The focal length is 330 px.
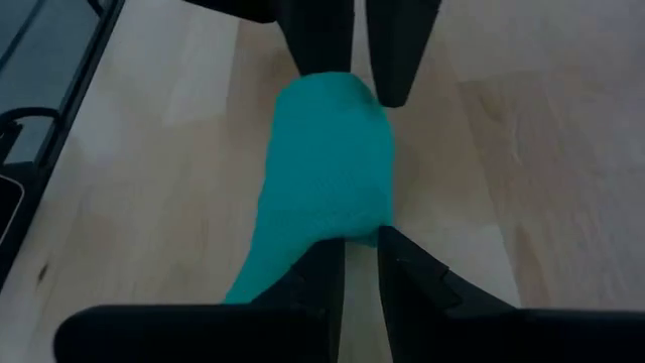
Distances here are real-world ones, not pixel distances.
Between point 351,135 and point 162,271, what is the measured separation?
0.112m

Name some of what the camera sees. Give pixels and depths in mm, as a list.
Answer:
- roll (328, 152): 109 mm

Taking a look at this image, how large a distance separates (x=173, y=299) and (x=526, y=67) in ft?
0.655

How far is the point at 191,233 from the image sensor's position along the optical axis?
0.526ft

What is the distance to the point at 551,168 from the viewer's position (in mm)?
133

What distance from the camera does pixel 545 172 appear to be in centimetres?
13.3

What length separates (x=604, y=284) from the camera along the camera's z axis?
0.111 metres

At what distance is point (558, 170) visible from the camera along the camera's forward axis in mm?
132

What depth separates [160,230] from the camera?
0.166 m

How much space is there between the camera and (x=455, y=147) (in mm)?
148

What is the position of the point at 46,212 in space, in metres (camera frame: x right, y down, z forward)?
(-0.164, 0.017, 0.191)

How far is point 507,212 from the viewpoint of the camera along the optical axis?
0.130m

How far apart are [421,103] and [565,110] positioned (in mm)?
62

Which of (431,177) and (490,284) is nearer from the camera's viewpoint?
(490,284)

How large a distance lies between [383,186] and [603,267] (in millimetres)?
83

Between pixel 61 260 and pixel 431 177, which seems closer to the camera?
pixel 431 177

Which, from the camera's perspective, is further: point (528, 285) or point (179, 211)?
point (179, 211)

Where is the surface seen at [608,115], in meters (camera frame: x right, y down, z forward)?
(0.120, -0.029, 0.138)
